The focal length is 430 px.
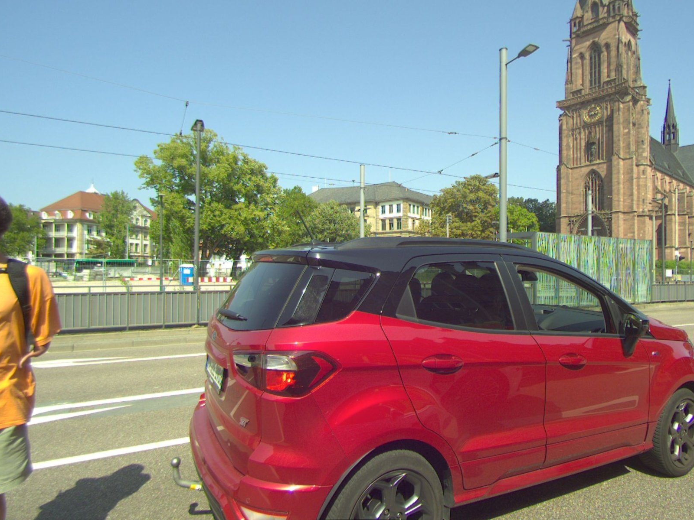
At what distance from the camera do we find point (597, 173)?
75760 mm

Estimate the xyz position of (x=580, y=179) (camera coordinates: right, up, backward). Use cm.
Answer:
(4365, 1453, -7807)

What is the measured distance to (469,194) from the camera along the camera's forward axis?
75.8 metres

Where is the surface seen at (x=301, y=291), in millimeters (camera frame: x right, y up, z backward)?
(-205, -138, -1959)

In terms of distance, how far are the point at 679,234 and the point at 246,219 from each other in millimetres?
74892

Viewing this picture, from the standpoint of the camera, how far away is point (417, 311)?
11.0 ft

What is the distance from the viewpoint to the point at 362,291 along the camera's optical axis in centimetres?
208

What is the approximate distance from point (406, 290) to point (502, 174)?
1373 centimetres

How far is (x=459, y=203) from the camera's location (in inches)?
3057

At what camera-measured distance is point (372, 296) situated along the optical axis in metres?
2.10

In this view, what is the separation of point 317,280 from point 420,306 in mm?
1549

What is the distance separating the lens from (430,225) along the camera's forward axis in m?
78.1

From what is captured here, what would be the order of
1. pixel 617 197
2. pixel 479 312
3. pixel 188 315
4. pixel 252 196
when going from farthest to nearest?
1. pixel 617 197
2. pixel 252 196
3. pixel 188 315
4. pixel 479 312

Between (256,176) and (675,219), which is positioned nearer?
(256,176)

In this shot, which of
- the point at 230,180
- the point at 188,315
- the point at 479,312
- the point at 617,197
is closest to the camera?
the point at 479,312

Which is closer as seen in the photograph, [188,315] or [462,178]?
[188,315]

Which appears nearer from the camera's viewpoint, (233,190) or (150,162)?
(150,162)

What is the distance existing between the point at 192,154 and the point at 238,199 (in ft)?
181

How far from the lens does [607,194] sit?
243 feet

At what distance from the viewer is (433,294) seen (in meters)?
3.47

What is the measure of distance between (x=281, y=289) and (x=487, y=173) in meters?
14.4

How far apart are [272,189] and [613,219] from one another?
57902 millimetres

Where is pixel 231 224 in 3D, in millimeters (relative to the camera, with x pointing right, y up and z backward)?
(-15538, 4650, -58682)
